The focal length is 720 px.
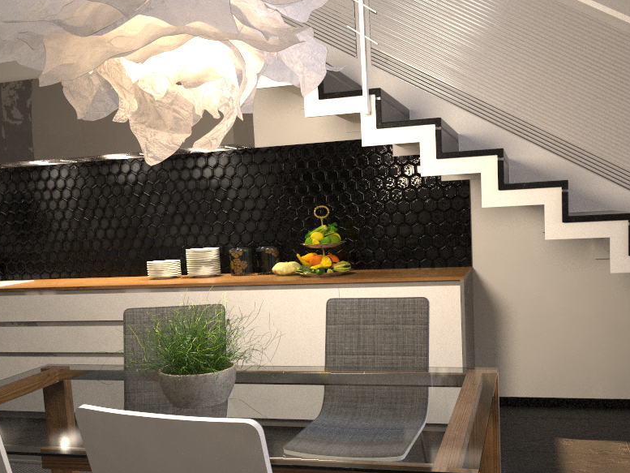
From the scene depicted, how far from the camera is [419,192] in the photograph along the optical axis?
4.50 meters

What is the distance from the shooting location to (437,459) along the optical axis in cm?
155

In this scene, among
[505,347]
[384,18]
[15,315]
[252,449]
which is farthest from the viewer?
[15,315]

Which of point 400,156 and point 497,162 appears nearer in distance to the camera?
point 497,162

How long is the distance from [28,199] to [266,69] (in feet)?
11.1

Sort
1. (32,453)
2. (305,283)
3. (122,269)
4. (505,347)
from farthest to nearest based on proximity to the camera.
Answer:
1. (122,269)
2. (505,347)
3. (305,283)
4. (32,453)

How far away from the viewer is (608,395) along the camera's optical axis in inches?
167

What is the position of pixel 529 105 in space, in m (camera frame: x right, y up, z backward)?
(1.01, 0.61, -3.41)

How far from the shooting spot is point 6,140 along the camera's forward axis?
494 centimetres

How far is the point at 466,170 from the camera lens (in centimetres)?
355

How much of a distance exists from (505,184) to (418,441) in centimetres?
207

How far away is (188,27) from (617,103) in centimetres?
224

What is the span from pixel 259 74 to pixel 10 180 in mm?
3515

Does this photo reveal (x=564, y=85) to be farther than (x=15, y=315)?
No

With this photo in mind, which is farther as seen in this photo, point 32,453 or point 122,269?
point 122,269

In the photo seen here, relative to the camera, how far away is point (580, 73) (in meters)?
3.34

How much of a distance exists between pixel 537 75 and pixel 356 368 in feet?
5.71

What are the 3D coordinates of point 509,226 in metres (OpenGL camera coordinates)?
(1.18, 0.06, -4.37)

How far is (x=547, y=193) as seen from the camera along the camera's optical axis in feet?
11.3

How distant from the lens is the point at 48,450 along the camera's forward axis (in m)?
1.78

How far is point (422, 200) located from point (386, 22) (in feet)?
4.16

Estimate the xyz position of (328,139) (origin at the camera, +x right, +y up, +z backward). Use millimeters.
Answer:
(89, 614, -4670)

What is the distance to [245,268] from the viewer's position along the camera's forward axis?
4.68 metres
